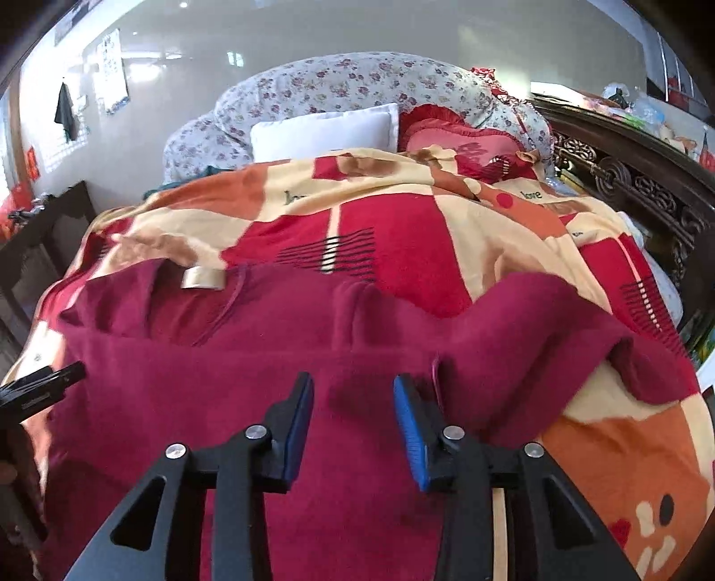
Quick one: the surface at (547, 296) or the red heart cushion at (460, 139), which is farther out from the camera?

The red heart cushion at (460, 139)

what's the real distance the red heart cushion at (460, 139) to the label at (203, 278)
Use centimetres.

~70.4 centimeters

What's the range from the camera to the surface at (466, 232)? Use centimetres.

~28.1 centimeters

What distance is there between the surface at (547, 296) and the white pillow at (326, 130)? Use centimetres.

~65.7 centimeters

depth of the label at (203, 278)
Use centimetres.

~22.3 centimeters

